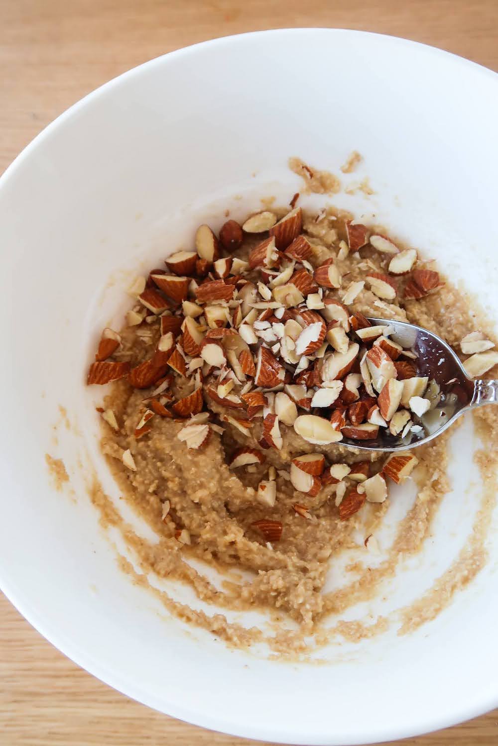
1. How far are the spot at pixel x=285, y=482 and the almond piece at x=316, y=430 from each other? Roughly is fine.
approximately 3cm
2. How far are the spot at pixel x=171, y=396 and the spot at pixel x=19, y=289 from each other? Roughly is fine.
approximately 7cm
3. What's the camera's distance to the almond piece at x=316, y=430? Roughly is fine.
approximately 30cm
